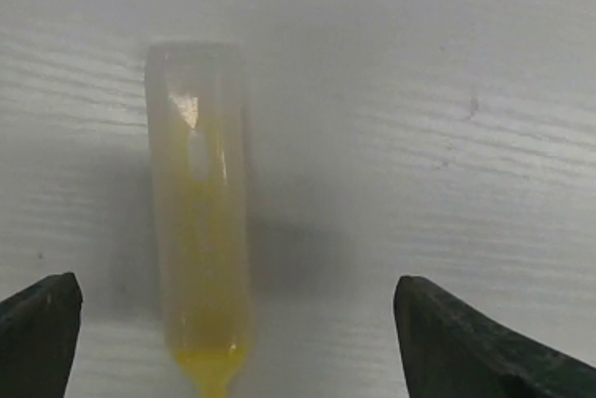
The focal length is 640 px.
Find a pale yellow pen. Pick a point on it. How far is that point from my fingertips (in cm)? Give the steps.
Where the fingertips would meet: at (236, 286), depth ≈ 14.9 cm
Pale yellow pen: at (200, 208), depth ≈ 16.0 cm
Forward = object depth - fingertip depth = 16.0 - 14.9 = 1.1 cm
Right of the fingertips ≈ -0.9 cm
Down from the fingertips ≈ -1.8 cm
Distance = √(forward² + right² + down²) = √(1.1² + (-0.9)² + (-1.8)²) = 2.3 cm
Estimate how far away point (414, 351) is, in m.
0.131
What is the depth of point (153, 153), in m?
0.162
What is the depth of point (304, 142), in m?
0.166
